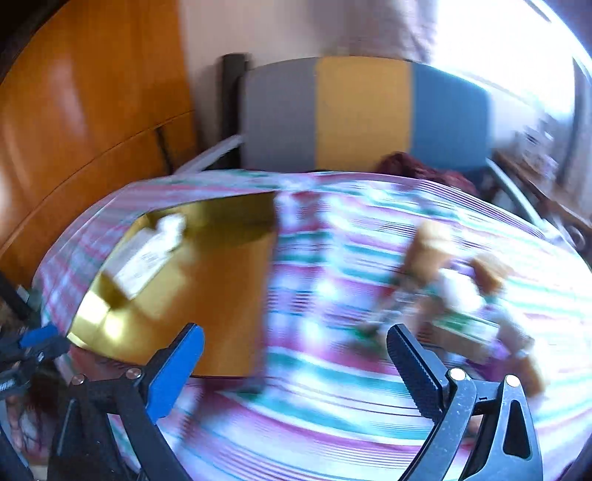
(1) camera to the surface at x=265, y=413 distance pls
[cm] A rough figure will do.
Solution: The surface at x=265, y=413 sits about 17 cm away.
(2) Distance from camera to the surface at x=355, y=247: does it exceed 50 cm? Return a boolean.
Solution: false
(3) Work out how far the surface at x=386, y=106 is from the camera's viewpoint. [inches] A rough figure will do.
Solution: Looks like 27 in.
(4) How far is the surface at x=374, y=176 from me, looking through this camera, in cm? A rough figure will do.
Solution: Looks like 48 cm.
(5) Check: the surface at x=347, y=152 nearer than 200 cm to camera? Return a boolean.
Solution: true
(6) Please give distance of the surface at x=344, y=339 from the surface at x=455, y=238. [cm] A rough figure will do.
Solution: Around 27 cm, point to point.
